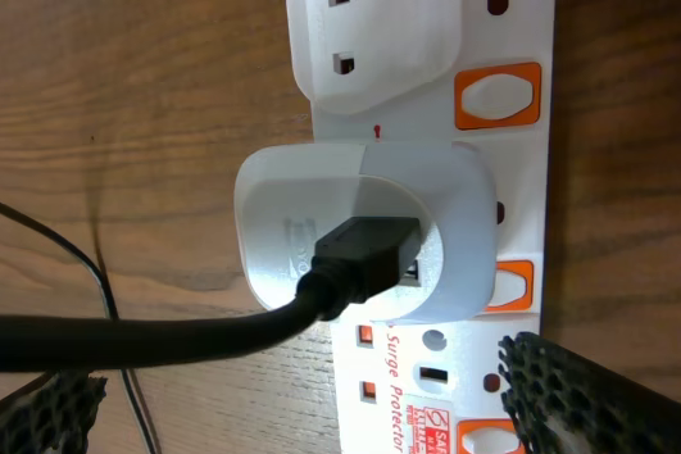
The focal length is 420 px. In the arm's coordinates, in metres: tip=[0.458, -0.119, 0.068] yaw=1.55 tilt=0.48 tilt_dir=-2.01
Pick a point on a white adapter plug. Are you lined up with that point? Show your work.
White adapter plug: pixel (373, 46)
Spot straight below the gripper: (369, 275)
Gap right in the picture ≈ 0.005 m
Gap up in the picture ≈ 0.078 m
Picture right, in the arm's axes = (cos(yaw), sin(yaw)) = (cos(1.55), sin(1.55)) = (0.021, 1.000)
Picture up, in the arm's axes = (-sin(yaw), cos(yaw)) = (-1.000, 0.021)
Move = gap right × picture right + gap up × picture up = 0.005 × (0.021, 1.000) + 0.078 × (-1.000, 0.021) = (-0.078, 0.007) m
Target = tip + move = (0.458, -0.119) + (-0.078, 0.007) = (0.380, -0.112) m
Distance to move = √((-0.078)² + 0.007²) = 0.078 m
Lined up (within 0.02 m)? 0.078 ≥ 0.02, so no
